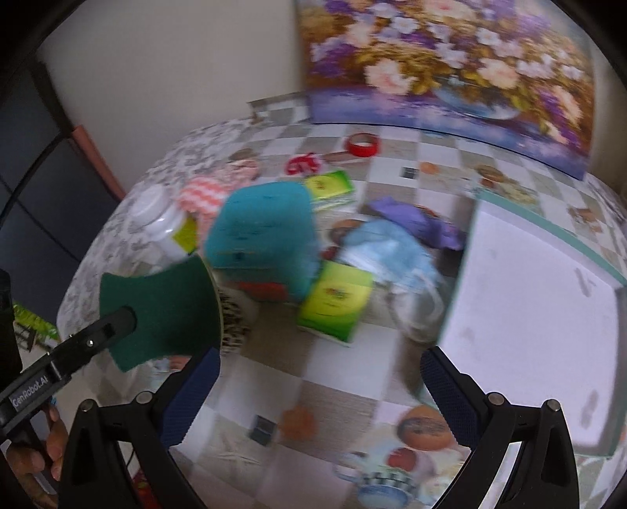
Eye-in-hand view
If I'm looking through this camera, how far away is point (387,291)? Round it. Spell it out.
twenty-one centimetres
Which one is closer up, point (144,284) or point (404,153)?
point (144,284)
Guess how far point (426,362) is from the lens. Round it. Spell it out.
ten centimetres
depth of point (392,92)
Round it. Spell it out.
thirty-one centimetres
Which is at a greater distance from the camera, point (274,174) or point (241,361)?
point (274,174)
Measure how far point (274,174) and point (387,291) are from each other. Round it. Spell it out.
twenty-five centimetres
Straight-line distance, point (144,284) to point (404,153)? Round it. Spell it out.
thirty-six centimetres
